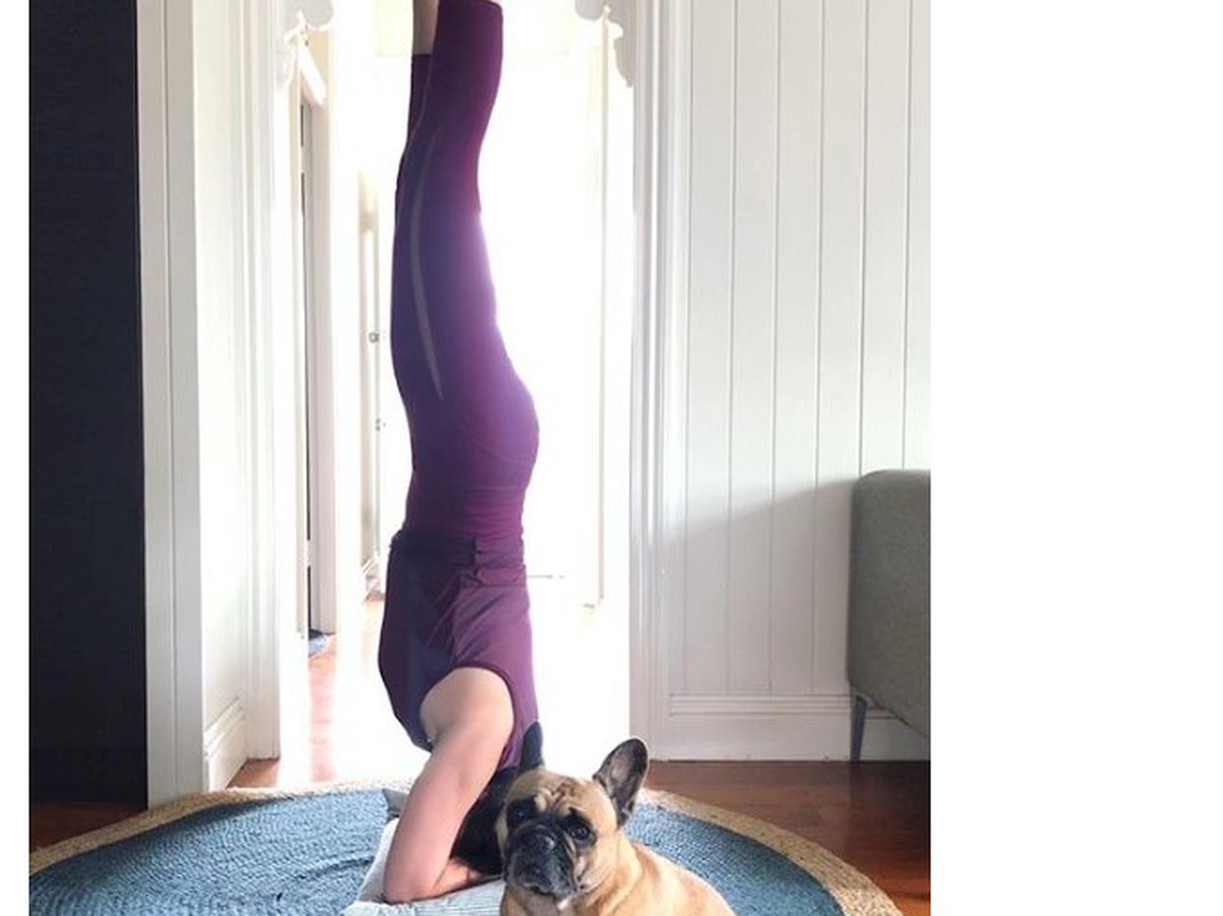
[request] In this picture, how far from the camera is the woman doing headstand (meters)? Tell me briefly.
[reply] 2.17 meters from the camera.
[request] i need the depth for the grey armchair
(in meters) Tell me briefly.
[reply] 3.16 meters from the camera.
